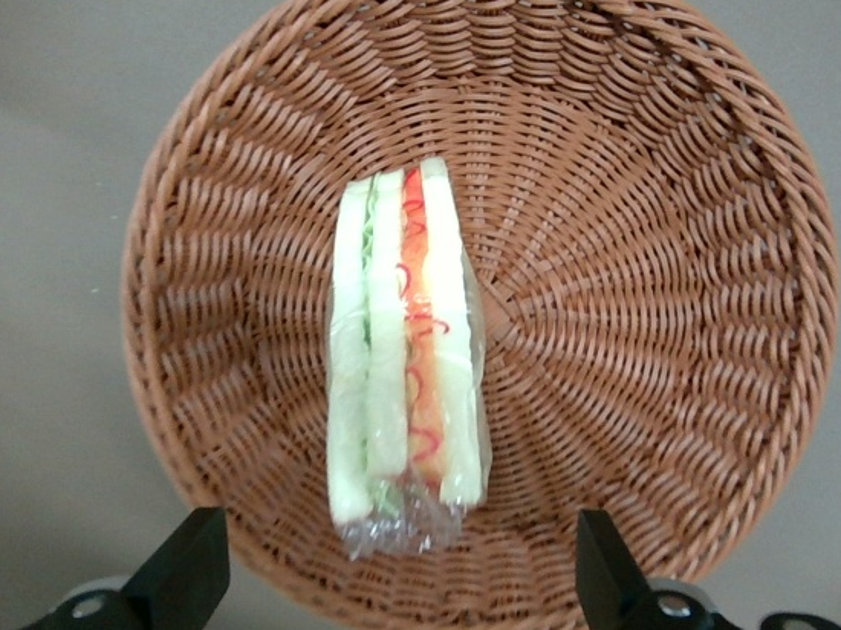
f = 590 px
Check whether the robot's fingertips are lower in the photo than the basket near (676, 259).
yes
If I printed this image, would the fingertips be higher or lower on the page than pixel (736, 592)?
higher
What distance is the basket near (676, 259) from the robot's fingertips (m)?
0.186 metres
